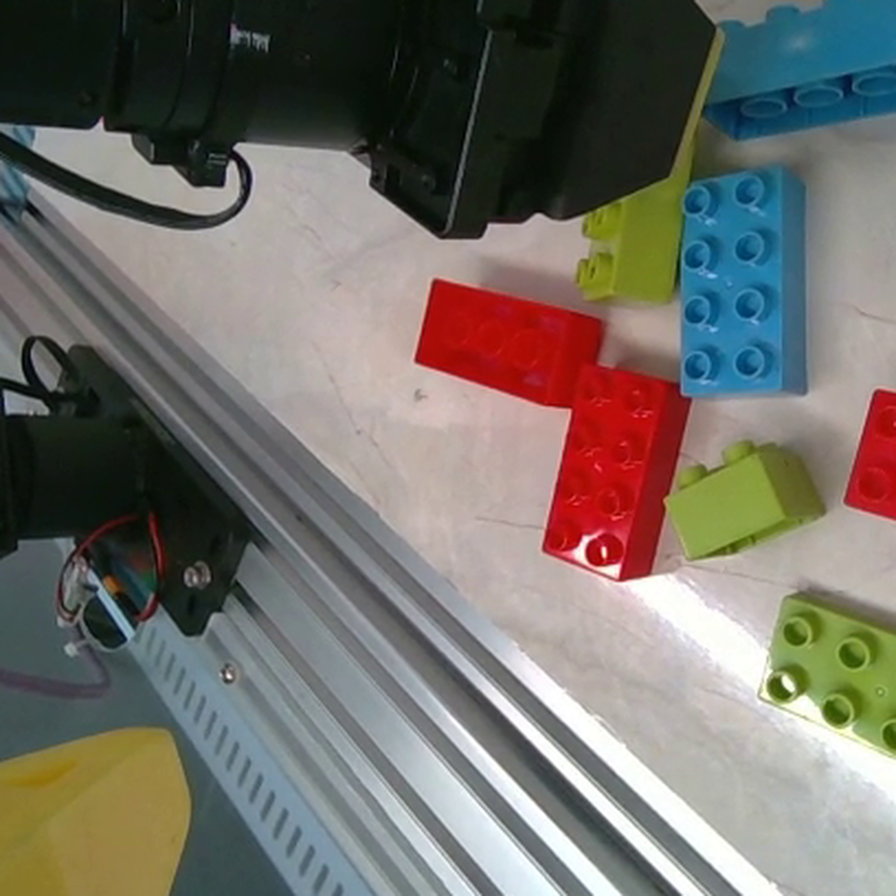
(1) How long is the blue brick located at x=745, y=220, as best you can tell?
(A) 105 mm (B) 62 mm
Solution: B
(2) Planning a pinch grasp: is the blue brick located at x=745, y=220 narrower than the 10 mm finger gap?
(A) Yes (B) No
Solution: B
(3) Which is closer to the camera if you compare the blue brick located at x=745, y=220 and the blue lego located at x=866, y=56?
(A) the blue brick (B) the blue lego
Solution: B
